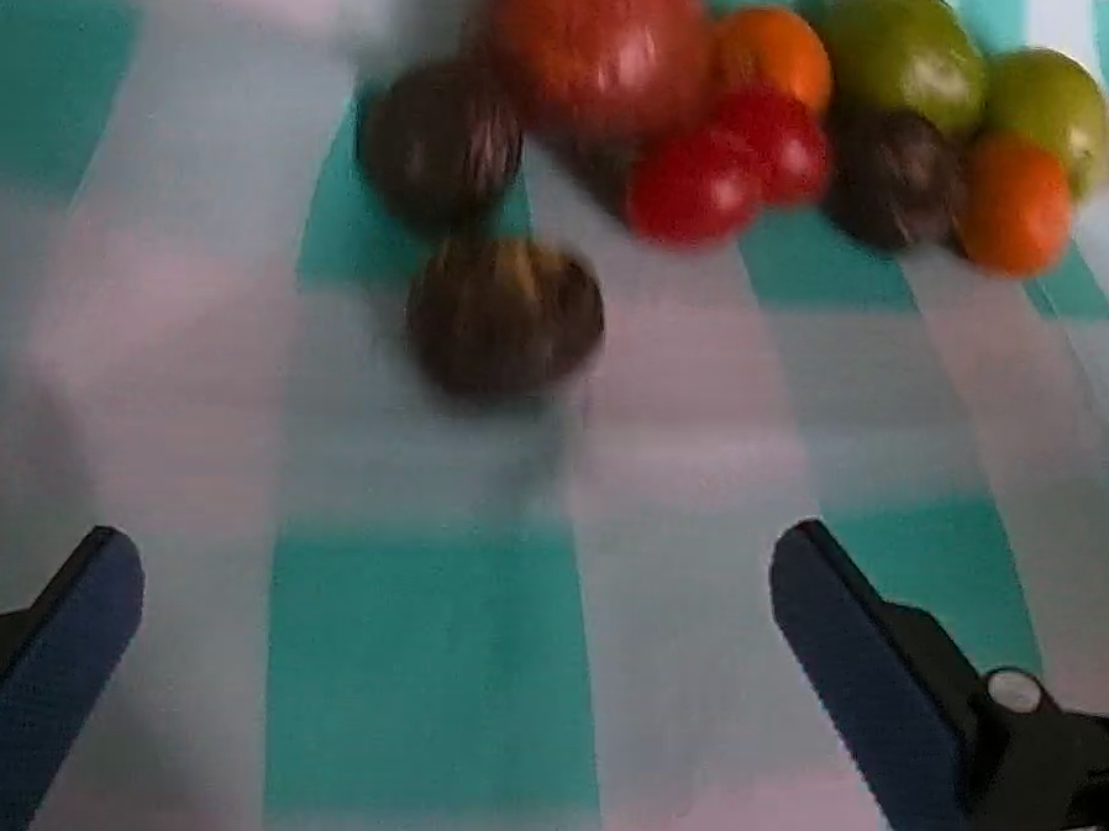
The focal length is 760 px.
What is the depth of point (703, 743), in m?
0.118
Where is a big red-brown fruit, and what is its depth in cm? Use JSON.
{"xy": [605, 27], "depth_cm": 16.0}
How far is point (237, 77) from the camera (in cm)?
16.1
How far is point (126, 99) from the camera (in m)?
0.136
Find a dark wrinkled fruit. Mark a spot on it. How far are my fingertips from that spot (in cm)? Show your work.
Where the fingertips would meet: pixel (456, 517), depth ≈ 13.1 cm
Dark wrinkled fruit: pixel (506, 317), depth ≈ 14.7 cm
Forward = object depth - fingertip depth = 14.7 - 13.1 = 1.6 cm
Right of the fingertips ≈ 1.0 cm
Down from the fingertips ≈ -3.5 cm
Total distance = √(forward² + right² + down²) = √(1.6² + 1.0² + (-3.5)²) = 4.0 cm
